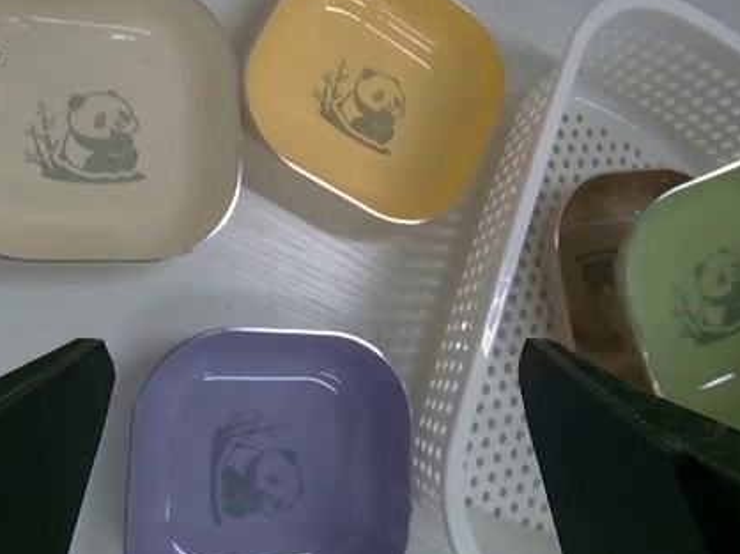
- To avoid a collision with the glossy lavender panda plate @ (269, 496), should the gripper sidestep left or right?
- right
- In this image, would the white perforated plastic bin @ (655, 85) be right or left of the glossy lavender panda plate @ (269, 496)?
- right
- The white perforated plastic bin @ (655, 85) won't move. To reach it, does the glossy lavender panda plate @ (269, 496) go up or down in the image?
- up
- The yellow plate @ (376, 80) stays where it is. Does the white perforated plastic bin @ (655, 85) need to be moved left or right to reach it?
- left
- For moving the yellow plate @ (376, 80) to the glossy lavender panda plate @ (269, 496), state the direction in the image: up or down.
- down
